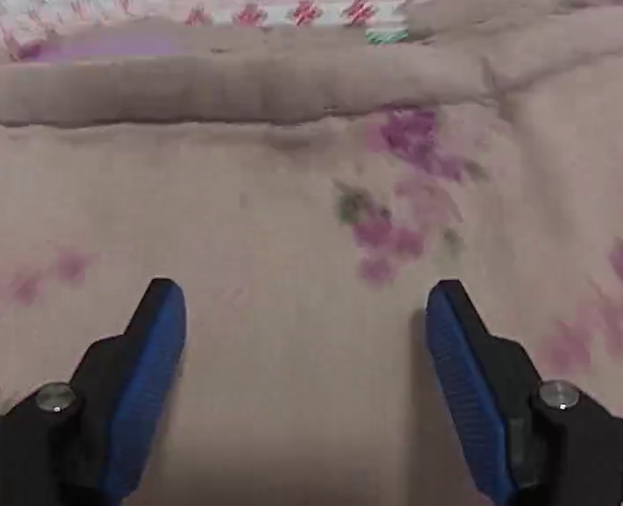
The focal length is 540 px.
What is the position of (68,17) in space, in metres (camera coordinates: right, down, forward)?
(-0.140, -0.129, 0.262)

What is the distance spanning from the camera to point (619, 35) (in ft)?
0.569

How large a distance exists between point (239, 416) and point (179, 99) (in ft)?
0.324

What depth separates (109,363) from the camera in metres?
0.093

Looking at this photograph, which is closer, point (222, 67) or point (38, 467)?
point (38, 467)

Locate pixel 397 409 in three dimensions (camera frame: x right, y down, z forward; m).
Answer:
(0.022, 0.042, 0.137)

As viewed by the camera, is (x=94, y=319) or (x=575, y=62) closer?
(x=94, y=319)

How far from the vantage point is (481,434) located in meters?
0.086

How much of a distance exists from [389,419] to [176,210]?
87 mm

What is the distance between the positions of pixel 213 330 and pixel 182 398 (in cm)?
2.1

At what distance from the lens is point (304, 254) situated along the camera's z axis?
157 mm

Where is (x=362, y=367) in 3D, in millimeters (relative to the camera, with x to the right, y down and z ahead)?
(14, 31, 142)

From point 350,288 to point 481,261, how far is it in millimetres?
40

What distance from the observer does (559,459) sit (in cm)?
7.1

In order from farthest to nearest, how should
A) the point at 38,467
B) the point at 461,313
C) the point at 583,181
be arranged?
the point at 583,181 → the point at 461,313 → the point at 38,467

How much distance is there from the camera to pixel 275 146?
0.171 m

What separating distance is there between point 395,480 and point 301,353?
0.139ft

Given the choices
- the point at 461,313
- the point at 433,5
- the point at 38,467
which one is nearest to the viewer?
the point at 38,467

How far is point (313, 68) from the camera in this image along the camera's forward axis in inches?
6.87

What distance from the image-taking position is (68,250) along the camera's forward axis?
153mm

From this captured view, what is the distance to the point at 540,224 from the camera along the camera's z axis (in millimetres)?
159

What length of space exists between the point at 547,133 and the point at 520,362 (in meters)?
0.106

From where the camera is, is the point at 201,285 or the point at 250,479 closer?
the point at 250,479
